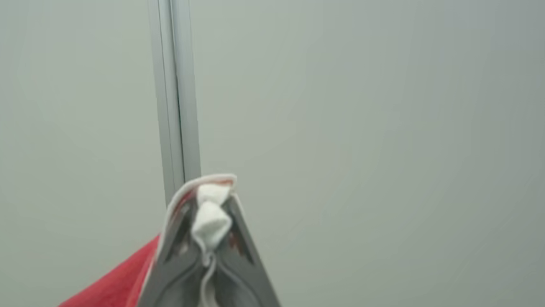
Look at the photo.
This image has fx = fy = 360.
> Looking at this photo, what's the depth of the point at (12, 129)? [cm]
62.9
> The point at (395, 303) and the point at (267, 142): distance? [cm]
33.5
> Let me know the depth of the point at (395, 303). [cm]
58.3
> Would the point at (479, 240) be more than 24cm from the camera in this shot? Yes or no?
yes
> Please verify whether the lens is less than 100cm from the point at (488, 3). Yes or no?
yes
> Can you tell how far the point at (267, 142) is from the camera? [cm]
59.7
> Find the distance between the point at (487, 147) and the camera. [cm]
56.2
